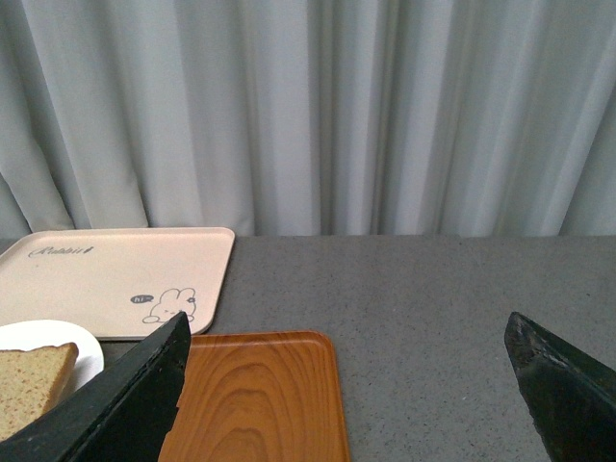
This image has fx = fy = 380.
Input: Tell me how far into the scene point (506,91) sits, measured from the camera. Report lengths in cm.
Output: roughly 59.5 cm
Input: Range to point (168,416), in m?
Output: roughly 0.088 m
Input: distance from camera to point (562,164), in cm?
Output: roughly 65.3 cm
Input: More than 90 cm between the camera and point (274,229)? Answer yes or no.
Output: no
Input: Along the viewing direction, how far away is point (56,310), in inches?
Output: roughly 21.0 in
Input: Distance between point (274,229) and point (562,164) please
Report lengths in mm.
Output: roughly 517 mm
